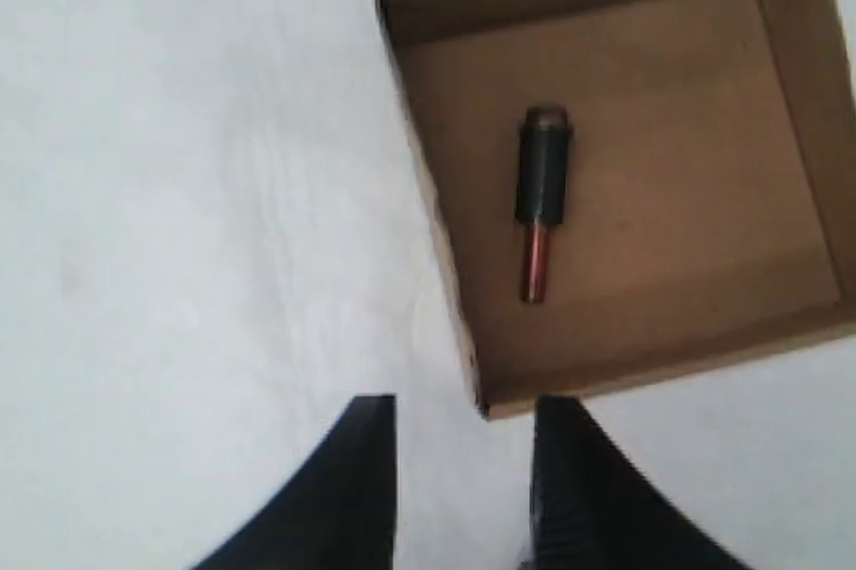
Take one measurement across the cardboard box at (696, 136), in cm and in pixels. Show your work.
True size: about 16.3 cm
Opposite edges: (430, 201), (853, 98)
Apparent size = sqrt((853 - 430)^2 + (201 - 98)^2) = 435 px
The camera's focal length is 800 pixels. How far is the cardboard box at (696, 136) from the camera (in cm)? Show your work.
Depth = focal length * true size / apparent size = 800 * 16.3 / 435 = 30.0 cm
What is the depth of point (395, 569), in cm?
28.9
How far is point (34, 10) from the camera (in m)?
0.311
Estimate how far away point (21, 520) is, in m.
0.282
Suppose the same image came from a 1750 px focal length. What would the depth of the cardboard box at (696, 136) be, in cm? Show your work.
Depth = focal length * true size / apparent size = 1750 * 16.3 / 435 = 65.6 cm
